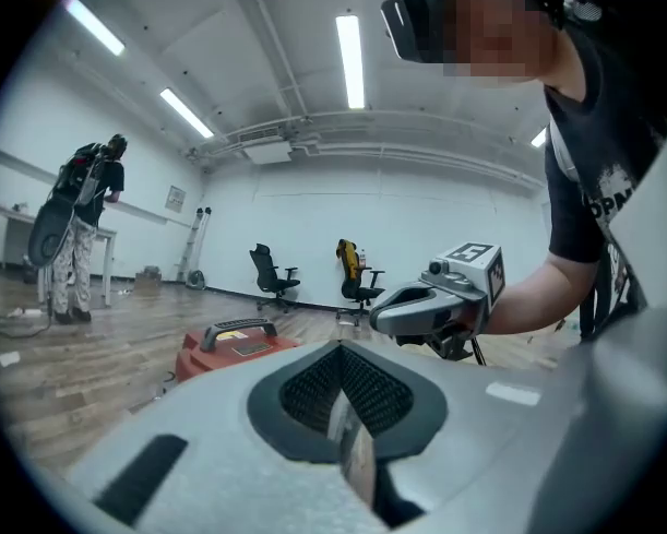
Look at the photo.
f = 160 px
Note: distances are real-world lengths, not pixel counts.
- distance from the spot at pixel 409,209 to the spot at pixel 393,205? A rough figure will do.
- Around 1ft.
- distance from the spot at pixel 246,131 to the spot at pixel 203,198? A rough figure will do.
- Around 8ft.
- distance from the spot at pixel 433,222 to the spot at pixel 230,186? A rough figure will do.
- Around 15ft.
